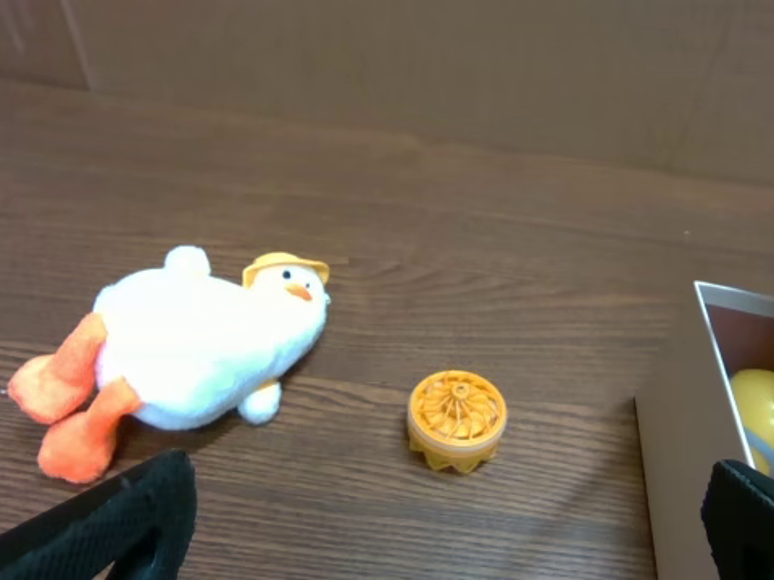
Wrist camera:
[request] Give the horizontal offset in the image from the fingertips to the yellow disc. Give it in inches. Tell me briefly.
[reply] Maybe 0.1 in right.
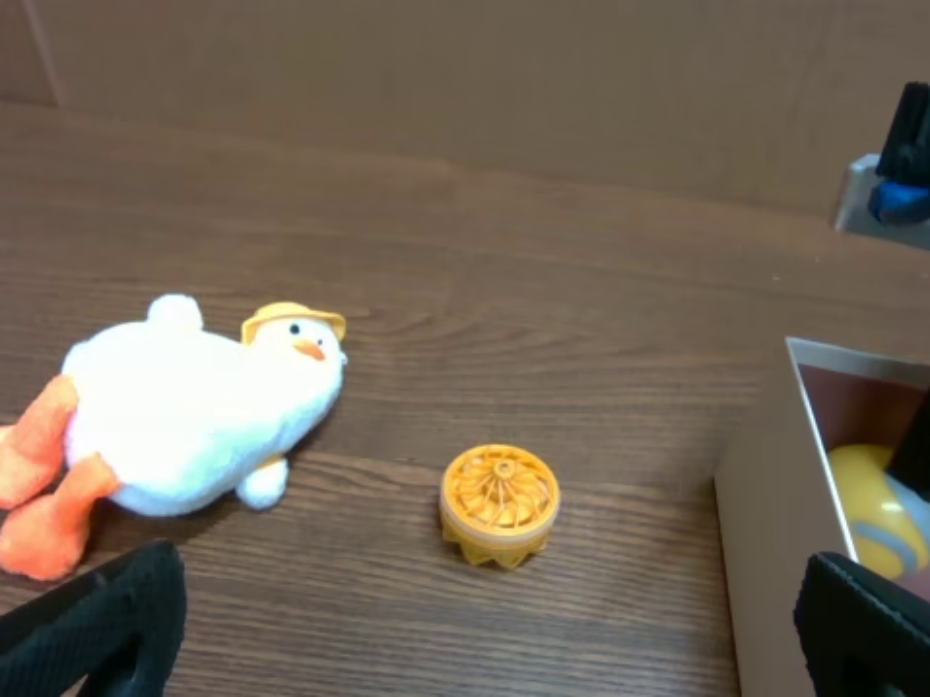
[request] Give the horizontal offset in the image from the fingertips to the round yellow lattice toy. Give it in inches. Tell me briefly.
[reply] Maybe 0.1 in right.
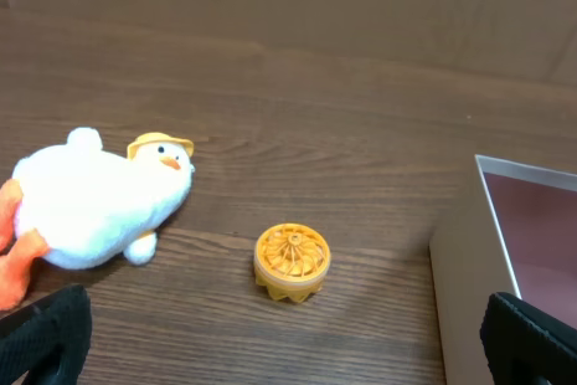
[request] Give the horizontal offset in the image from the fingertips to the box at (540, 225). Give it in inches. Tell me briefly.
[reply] Maybe 7.2 in right.
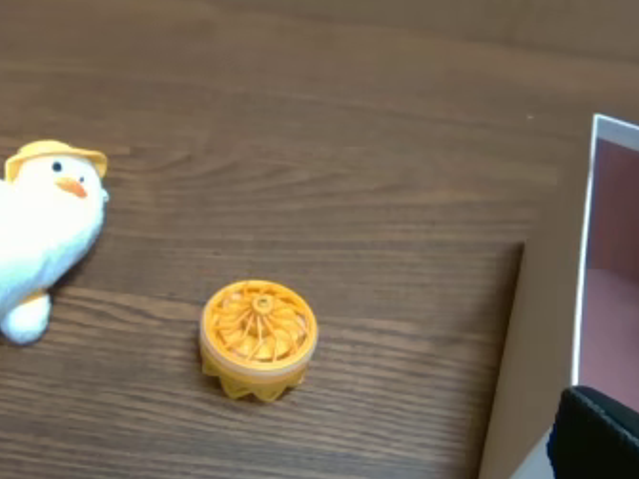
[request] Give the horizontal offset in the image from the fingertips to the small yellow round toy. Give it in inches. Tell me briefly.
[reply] Maybe 0.1 in right.
